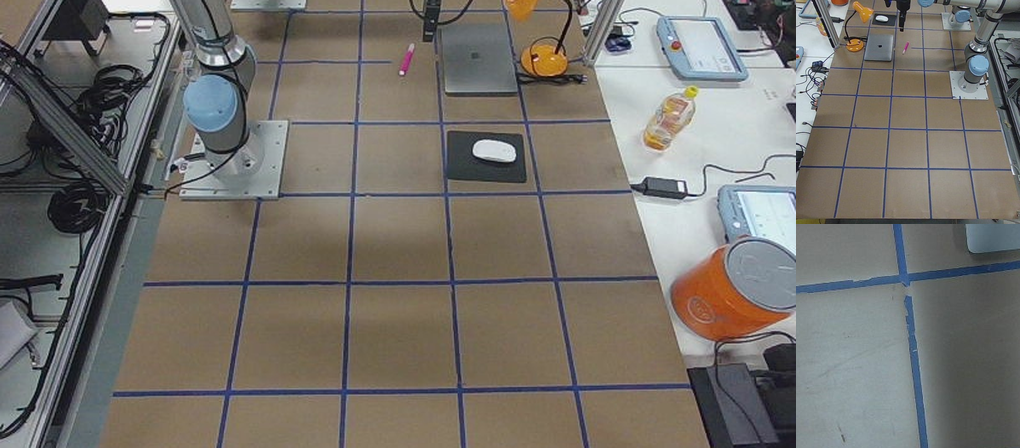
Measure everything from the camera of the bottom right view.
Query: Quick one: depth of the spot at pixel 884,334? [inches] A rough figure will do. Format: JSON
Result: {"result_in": 20}
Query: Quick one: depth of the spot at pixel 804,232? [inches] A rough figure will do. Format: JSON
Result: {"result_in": 19}
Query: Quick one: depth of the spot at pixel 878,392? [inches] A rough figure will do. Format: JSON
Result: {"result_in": 20}
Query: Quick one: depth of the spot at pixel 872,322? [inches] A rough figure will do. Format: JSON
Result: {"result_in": 20}
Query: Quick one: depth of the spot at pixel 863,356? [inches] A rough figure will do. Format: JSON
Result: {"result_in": 20}
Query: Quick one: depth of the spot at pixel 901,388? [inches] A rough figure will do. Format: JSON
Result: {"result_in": 20}
